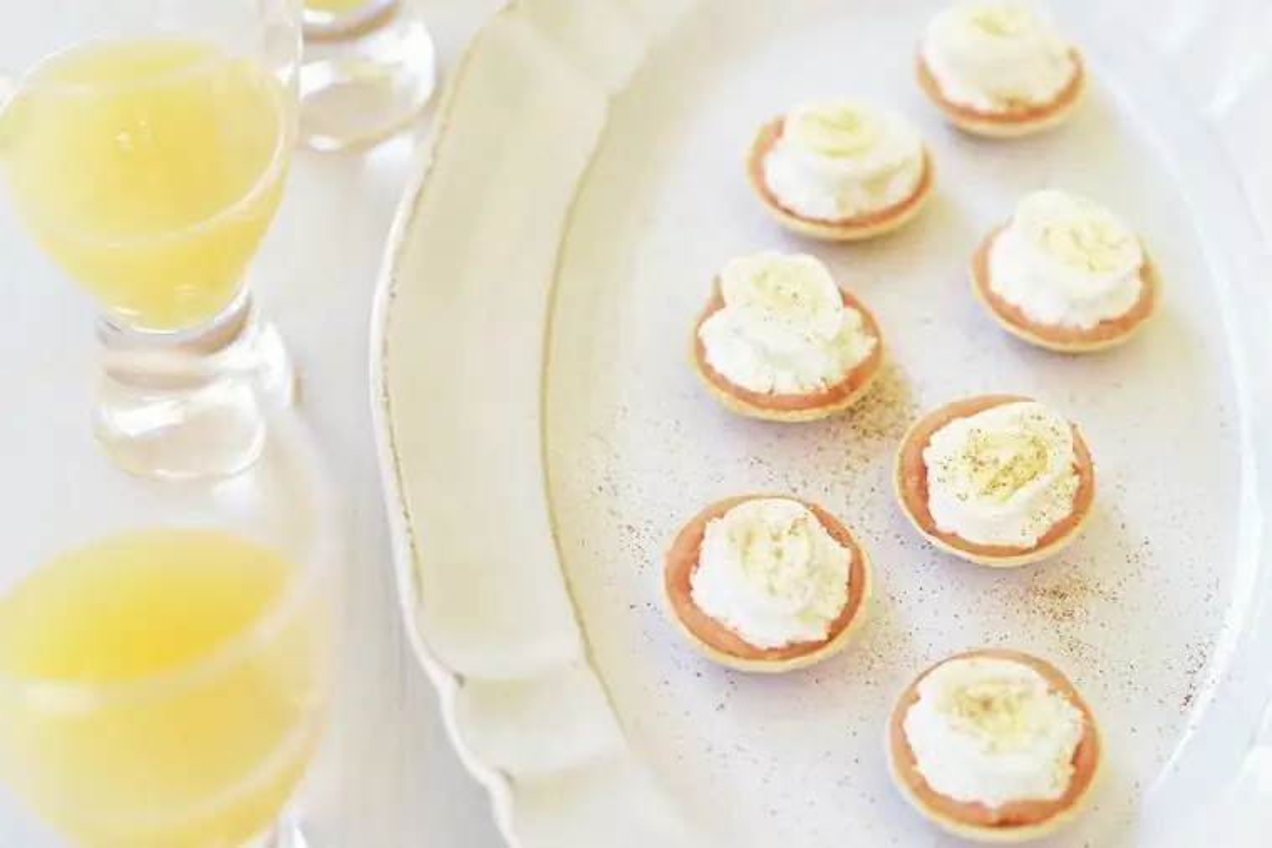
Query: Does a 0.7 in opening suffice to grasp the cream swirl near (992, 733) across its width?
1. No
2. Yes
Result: 1.
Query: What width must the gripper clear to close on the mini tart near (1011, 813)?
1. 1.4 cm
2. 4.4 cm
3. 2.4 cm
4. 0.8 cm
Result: 2.
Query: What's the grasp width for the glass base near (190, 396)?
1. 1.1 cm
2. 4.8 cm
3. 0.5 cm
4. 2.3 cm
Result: 2.
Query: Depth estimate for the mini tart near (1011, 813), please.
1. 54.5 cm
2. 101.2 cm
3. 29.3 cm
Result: 1.
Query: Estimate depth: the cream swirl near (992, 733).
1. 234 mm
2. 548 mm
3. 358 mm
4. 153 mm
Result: 2.
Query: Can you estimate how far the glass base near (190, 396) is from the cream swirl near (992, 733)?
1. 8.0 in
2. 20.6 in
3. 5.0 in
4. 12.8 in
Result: 1.
